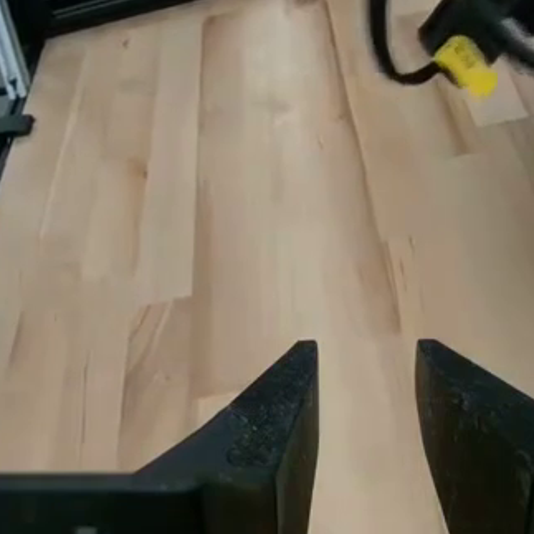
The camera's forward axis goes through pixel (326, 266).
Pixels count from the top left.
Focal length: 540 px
<question>Give me the position of the yellow tag, taking the gripper's closed fingertip point as the reference, in millimeters along the camera axes (x right, y down, z forward).</question>
<answer>(59, -127, 165)</answer>
